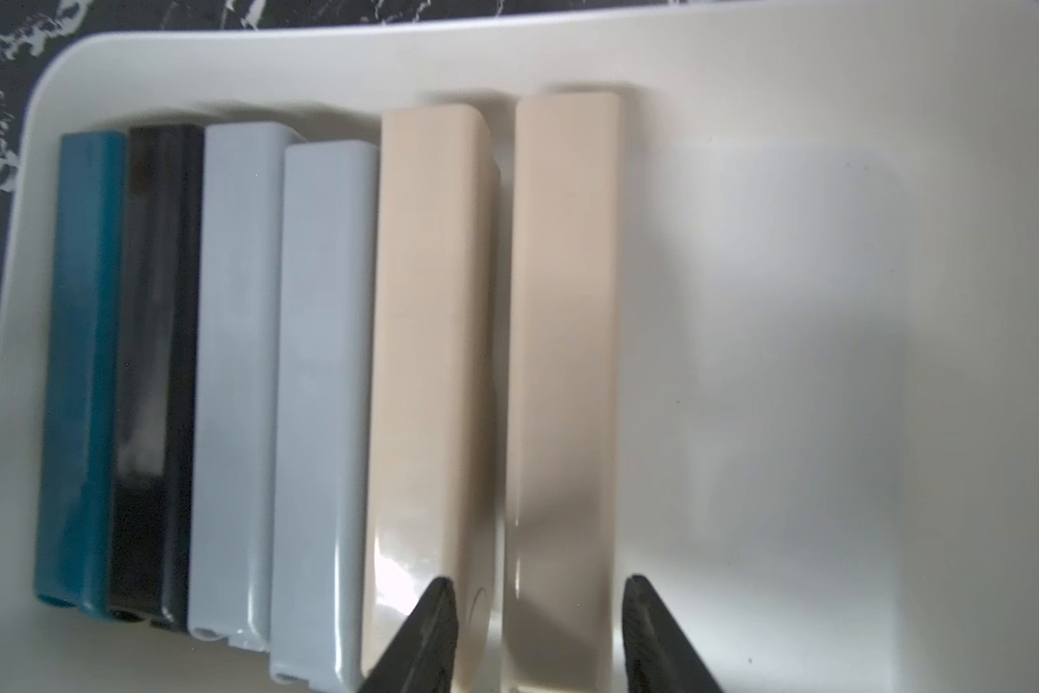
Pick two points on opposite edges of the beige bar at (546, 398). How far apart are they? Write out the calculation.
Physical size ≈ 2.5 cm
Endpoints: (508, 397), (615, 400)
Size in the image = √((615 − 508)² + (400 − 397)²) = 107 px
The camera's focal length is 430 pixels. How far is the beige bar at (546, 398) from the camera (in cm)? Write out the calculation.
Distance from the camera = focal length × physical size / size in the image = 430 × 2.5 / 107 = 10.0 cm
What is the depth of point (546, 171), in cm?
10.2
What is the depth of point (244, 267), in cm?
11.5
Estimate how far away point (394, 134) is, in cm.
10.8
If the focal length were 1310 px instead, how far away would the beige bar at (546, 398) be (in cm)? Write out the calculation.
Distance from the camera = focal length × physical size / size in the image = 1310 × 2.5 / 107 = 30.6 cm
